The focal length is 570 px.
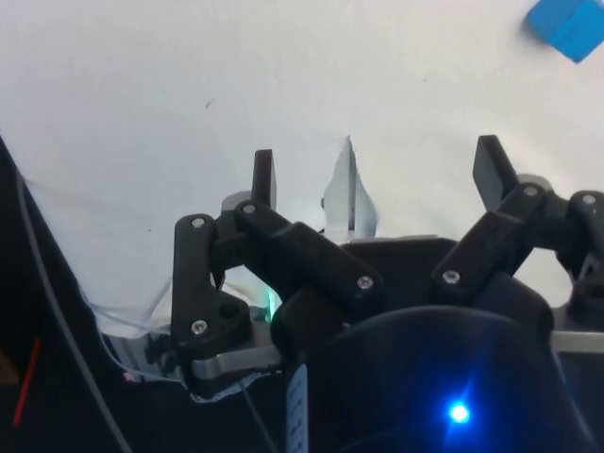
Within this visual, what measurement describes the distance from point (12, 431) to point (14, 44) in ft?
2.471

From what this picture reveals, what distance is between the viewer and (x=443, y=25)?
0.553 meters

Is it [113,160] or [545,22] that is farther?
[113,160]

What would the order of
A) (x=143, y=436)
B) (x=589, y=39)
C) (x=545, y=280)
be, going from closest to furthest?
(x=589, y=39)
(x=545, y=280)
(x=143, y=436)

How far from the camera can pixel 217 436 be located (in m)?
1.006

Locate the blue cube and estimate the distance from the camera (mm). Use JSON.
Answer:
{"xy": [570, 25], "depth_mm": 506}

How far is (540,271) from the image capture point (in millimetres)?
840

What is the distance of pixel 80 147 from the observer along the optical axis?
0.635m

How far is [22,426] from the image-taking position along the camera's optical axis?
3.379 feet

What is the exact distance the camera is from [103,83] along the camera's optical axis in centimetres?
57.8

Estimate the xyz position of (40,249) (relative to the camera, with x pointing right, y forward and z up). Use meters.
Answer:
(-0.348, 0.765, -0.017)

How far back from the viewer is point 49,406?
1052 millimetres

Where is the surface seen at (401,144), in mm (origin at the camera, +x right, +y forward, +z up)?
(111, 653, 104)

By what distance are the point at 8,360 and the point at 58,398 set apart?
0.114 meters

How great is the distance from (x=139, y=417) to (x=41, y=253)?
1.278ft

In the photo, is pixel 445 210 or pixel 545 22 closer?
pixel 545 22

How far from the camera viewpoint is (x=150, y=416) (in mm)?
1018

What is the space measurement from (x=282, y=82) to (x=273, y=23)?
0.063 m
